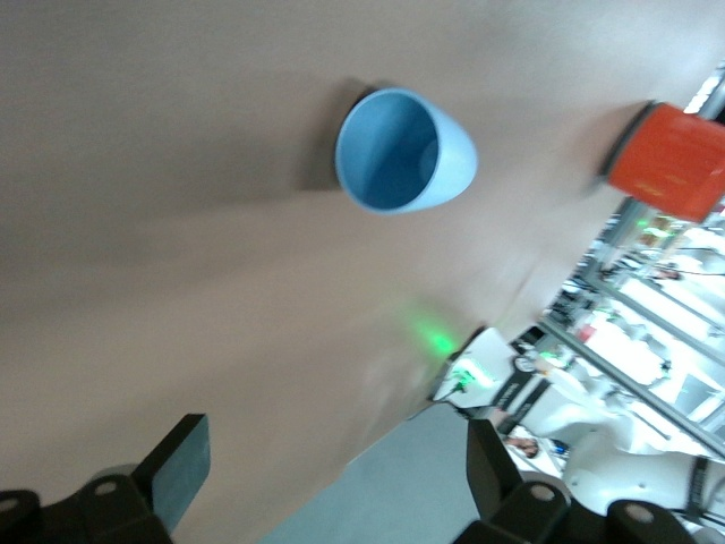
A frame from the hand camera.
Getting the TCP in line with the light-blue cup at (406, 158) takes 4.2 centimeters right and 14.0 centimeters up.
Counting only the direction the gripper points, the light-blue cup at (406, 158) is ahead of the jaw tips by 20.0 centimeters.
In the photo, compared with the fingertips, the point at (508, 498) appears lower.
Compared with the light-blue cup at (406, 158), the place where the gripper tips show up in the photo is lower.
